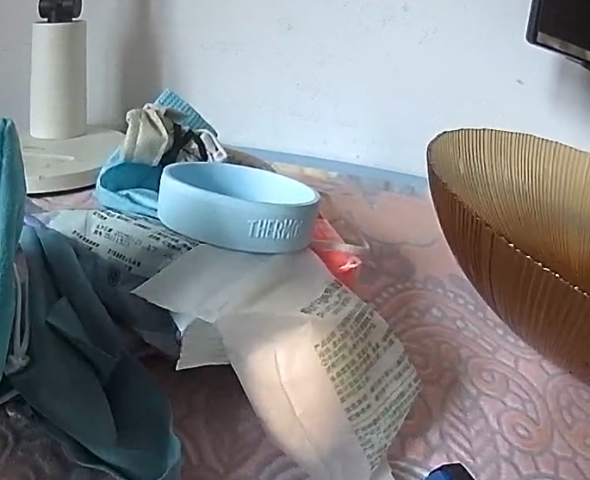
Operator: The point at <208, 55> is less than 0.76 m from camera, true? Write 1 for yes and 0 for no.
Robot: 1
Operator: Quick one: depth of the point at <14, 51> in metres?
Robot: 0.45 m
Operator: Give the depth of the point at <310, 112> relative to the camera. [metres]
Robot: 0.48 m
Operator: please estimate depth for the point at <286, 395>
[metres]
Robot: 0.16 m
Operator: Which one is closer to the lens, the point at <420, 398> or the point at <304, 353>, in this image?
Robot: the point at <304, 353>
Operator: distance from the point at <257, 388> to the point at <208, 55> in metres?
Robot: 0.37 m
